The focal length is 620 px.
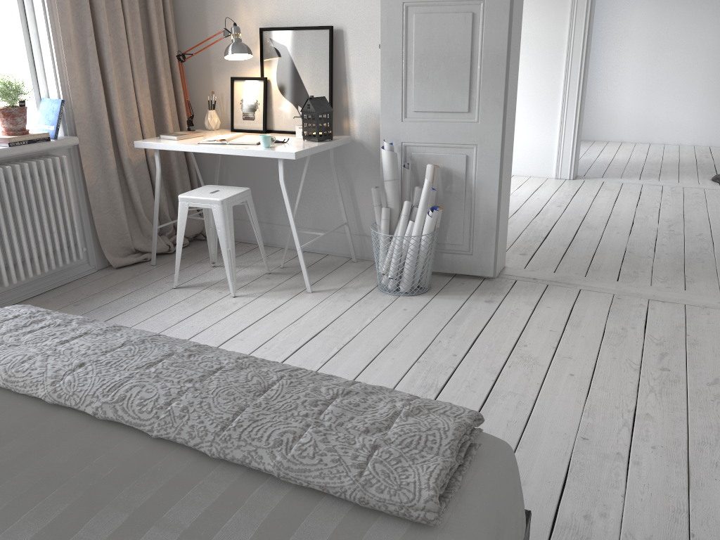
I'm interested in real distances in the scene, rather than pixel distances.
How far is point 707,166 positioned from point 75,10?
626 cm

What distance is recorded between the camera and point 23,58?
3.37 metres

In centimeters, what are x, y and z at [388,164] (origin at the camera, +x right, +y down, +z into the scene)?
(16, -57, 340)

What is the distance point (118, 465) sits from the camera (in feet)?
3.78

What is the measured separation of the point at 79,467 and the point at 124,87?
10.0ft

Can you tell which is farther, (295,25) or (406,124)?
(295,25)

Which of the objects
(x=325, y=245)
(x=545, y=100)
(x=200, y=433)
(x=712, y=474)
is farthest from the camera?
(x=545, y=100)

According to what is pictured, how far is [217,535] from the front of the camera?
3.27 ft

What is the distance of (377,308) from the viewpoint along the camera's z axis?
3.23 meters

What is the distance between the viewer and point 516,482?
1.22 metres

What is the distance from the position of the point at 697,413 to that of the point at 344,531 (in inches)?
70.6

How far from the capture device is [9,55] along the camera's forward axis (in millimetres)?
3295

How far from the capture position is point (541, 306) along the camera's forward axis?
323 centimetres

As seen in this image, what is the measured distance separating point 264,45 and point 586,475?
2973 millimetres

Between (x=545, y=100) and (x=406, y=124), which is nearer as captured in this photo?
(x=406, y=124)

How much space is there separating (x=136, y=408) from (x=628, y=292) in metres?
2.86

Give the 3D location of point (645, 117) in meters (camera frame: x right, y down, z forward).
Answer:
(3.77, -1.98, 8.22)

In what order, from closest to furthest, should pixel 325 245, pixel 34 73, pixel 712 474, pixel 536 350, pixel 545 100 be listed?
pixel 712 474 → pixel 536 350 → pixel 34 73 → pixel 325 245 → pixel 545 100

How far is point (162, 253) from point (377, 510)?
3397 mm

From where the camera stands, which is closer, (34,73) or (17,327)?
(17,327)

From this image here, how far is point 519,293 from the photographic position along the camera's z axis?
134 inches

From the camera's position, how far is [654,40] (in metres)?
7.90

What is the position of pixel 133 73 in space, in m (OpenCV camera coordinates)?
(-1.36, -1.16, 3.73)
